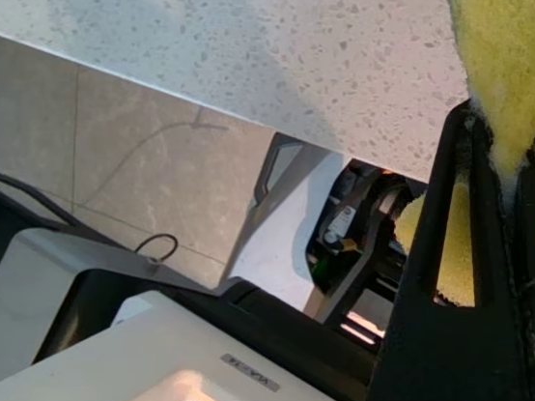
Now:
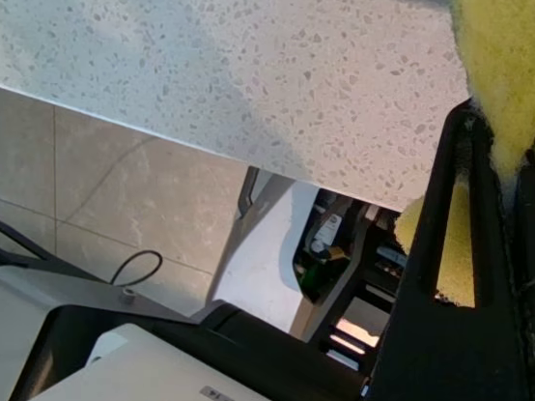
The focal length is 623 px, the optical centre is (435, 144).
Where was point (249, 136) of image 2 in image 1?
[283, 104]
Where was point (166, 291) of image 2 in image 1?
[178, 277]
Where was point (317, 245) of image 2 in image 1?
[330, 236]
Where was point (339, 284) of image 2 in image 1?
[349, 277]
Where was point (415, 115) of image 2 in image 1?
[447, 87]
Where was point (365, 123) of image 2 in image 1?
[397, 94]
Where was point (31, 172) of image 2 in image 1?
[51, 154]
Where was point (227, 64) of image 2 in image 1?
[265, 32]
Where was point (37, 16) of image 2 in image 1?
out of view
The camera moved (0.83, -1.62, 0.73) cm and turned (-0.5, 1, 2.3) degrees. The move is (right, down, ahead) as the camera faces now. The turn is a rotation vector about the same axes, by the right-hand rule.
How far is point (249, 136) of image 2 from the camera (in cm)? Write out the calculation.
Match in image 1: (283, 104)
Lens distortion: small
Corrected for the turn = (283, 104) rotated by (0.5, -1, -2.3) degrees = (270, 105)
Disparity in y = 105 - 136 = -31 px
Pixels from centre = 105 - 144 = -39 px
Depth = (focal length × move down - pixels from centre × move ahead) / disparity = (623 × (-1.62) - (-39) × 0.73) / (-31) = (-1009.26 - (-28.47)) / (-31) = -980.79 / (-31) = 31.6 cm
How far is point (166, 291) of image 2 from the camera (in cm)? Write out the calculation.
Match in image 1: (178, 277)
Lens distortion: small
Corrected for the turn = (178, 277) rotated by (0.5, -1, -2.3) degrees = (171, 283)
Disparity in y = 283 - 291 = -8 px, too small to triangulate
Estimated depth ≈ 145.9 cm
